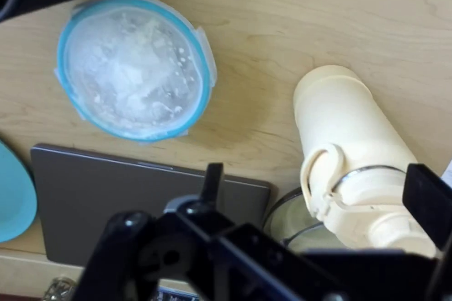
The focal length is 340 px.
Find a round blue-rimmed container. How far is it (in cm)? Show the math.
Position in the image: (135, 68)
Opposite edges: (62, 31), (207, 103)
Size in pixels = √((207 − 62)² + (103 − 31)²) = 162 px
Real size ≈ 16.1 cm
Depth = focal length × real size ÷ size in pixels = 340 × 16.1 ÷ 162 = 33.8 cm
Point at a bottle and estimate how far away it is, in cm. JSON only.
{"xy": [343, 113], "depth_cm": 31.1}
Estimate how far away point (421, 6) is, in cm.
39.0
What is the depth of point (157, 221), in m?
0.12
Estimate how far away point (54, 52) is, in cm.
42.8
